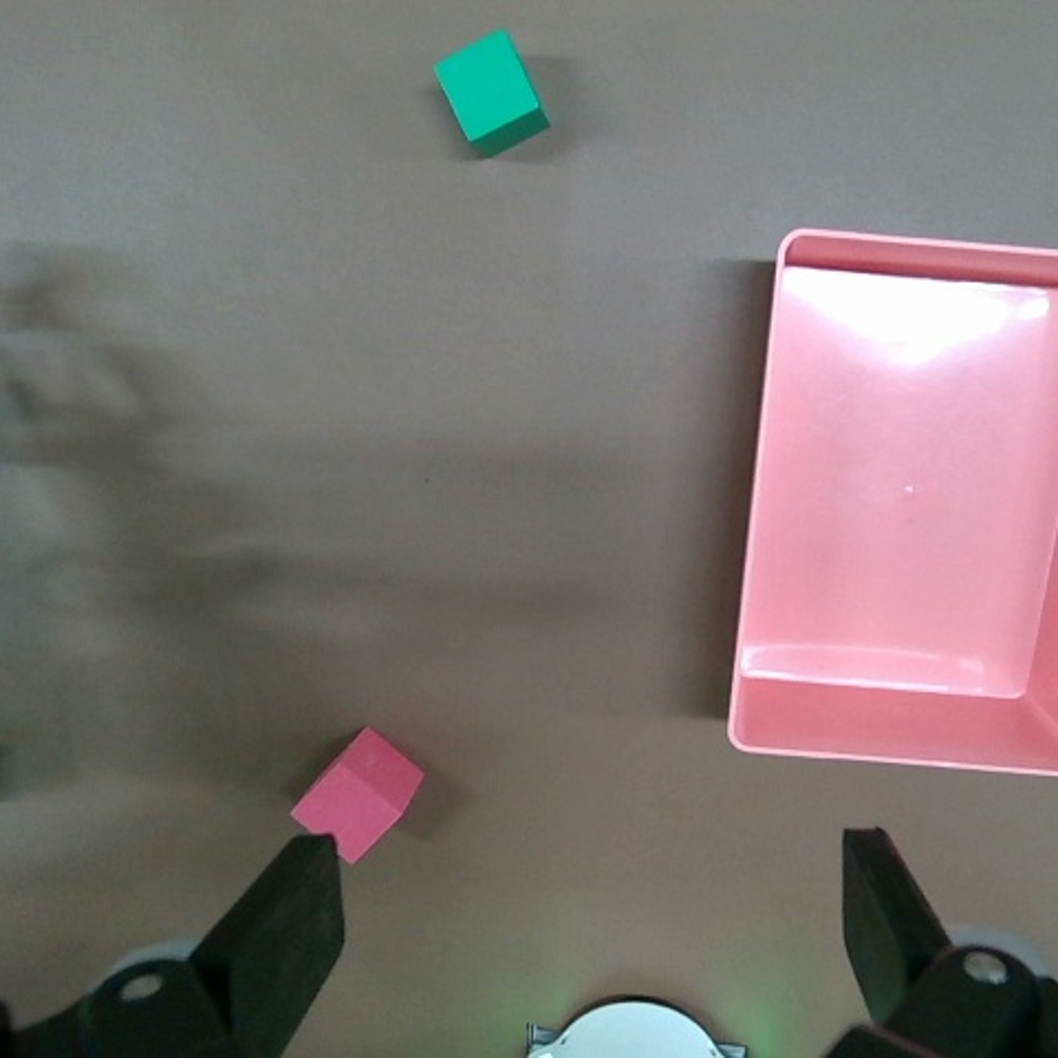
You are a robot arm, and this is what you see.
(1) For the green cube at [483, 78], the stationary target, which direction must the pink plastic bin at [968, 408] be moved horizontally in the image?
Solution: left
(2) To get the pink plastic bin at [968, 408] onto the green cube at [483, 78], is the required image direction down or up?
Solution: up
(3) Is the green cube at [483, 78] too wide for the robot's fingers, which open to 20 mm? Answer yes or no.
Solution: yes
